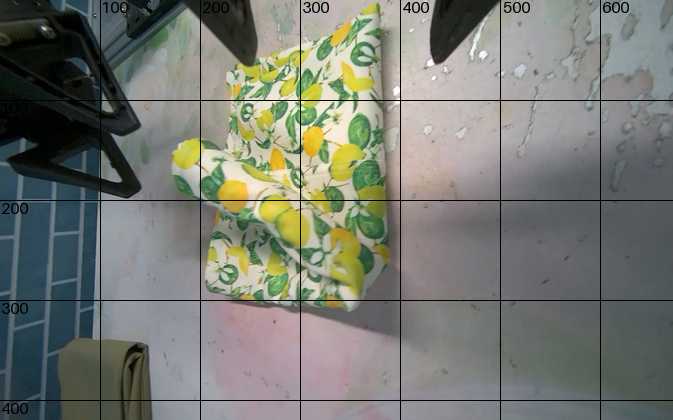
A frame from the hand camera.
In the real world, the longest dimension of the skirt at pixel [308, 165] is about 0.233 meters.
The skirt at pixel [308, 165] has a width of 0.150 meters.
